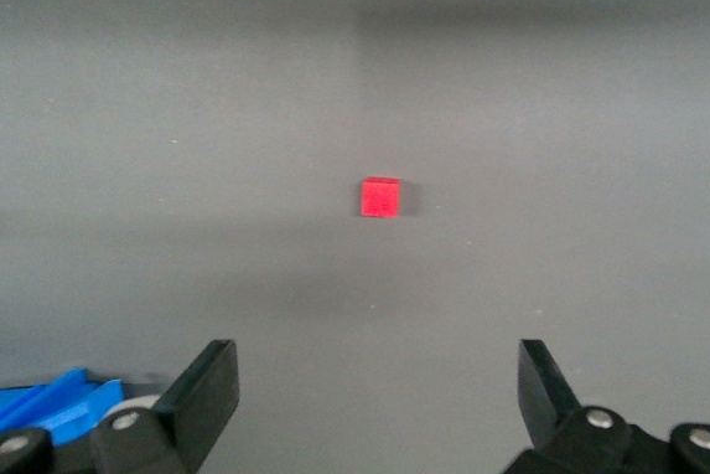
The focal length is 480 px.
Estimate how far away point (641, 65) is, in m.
0.499
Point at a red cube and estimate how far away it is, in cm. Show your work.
Pixel: (378, 191)
Endpoints: (379, 216), (381, 178)
Size in the image = sqrt((381 - 379)**2 + (216 - 178)**2) = 38 px
Actual size ~ 4.1 cm
Distance from the camera = focal length * actual size / size in the image = 480 * 4.1 / 38 = 51.8 cm
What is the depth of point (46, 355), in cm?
58.4
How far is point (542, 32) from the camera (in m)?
0.499
